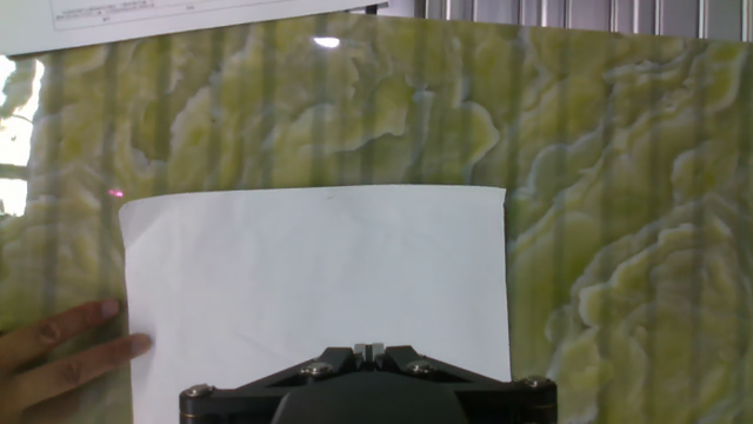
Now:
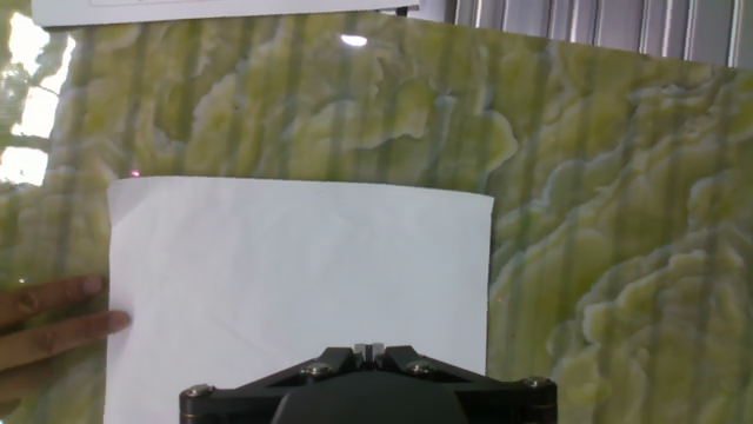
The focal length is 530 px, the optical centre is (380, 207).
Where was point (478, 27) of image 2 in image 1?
[449, 19]
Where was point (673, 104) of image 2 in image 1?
[649, 80]
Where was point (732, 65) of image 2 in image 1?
[703, 36]
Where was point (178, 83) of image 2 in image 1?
[152, 101]
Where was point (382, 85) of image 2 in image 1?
[359, 85]
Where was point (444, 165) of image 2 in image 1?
[427, 161]
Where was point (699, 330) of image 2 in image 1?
[694, 302]
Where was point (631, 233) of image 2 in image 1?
[618, 212]
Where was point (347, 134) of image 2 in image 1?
[328, 138]
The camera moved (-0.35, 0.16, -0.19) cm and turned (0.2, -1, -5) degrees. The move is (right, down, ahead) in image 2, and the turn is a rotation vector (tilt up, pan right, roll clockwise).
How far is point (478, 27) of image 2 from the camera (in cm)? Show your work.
Match in image 1: (449, 19)
Lens distortion: small
Corrected for the turn = (449, 19) rotated by (-0.2, 1, 5) degrees = (474, 28)
Disparity in x = 474 - 478 = -4 px, too small to triangulate
Depth ≈ 43.6 cm
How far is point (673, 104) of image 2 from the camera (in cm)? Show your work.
Match in image 1: (649, 80)
Lens distortion: small
Corrected for the turn = (649, 80) rotated by (-0.2, 1, 5) degrees = (671, 105)
Disparity in x = 671 - 673 = -2 px, too small to triangulate
Depth ≈ 44.4 cm
